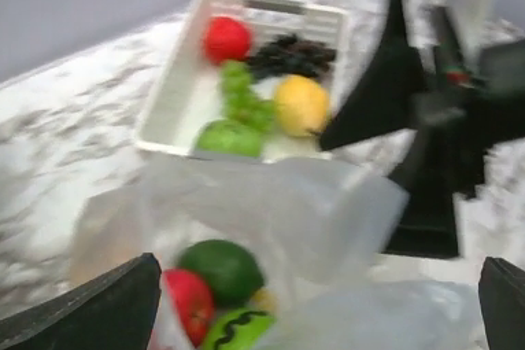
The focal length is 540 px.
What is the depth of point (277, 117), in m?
0.66
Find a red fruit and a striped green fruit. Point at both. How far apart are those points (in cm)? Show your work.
Red fruit: pixel (189, 301), depth: about 44.2 cm
Striped green fruit: pixel (232, 335), depth: about 44.5 cm
Difference in the image plane: about 4.5 cm
Depth difference = 44.5 - 44.2 = 0.3 cm
Straight-line distance = sqrt(difference in the image plane^2 + depth difference^2) = sqrt(4.5^2 + 0.3^2) = 4.5 cm
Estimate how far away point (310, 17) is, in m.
0.74
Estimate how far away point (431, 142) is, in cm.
24.5
